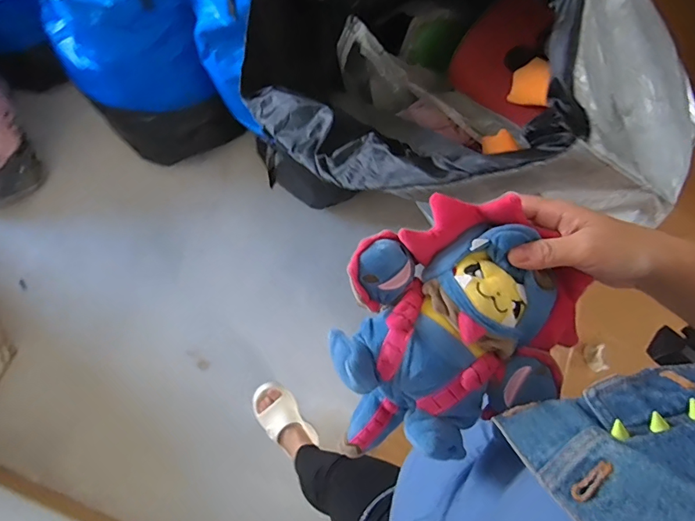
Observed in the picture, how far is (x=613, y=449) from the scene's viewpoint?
230mm

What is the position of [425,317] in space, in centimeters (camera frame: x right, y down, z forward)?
(5.7, 4.2, 33.8)

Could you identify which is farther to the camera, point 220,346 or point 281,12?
point 220,346

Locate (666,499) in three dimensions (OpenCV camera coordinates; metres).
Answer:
(0.144, 0.108, 0.205)

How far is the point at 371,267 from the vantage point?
0.346m

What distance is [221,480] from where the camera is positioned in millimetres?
1354

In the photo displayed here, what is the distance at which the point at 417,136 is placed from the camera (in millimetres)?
866

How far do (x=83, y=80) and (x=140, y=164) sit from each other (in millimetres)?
343

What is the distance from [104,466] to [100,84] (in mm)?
1071

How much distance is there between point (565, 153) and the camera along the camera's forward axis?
0.419m

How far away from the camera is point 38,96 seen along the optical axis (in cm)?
163.8

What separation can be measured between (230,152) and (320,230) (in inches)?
16.15

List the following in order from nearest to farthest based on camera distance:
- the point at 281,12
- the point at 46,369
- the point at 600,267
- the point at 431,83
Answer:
the point at 600,267, the point at 281,12, the point at 431,83, the point at 46,369

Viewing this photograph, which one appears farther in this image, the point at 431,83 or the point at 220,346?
the point at 220,346

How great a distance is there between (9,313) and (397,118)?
1353mm

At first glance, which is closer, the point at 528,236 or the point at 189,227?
the point at 528,236

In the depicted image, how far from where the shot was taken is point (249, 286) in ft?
4.942

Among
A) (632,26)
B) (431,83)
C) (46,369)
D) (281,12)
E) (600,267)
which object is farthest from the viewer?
(46,369)

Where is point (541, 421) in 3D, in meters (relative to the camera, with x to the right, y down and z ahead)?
(0.120, 0.100, 0.283)

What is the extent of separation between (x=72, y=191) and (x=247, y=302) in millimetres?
702

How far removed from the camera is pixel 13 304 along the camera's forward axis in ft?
4.857

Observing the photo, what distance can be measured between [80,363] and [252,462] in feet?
1.953

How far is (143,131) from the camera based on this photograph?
58.67 inches
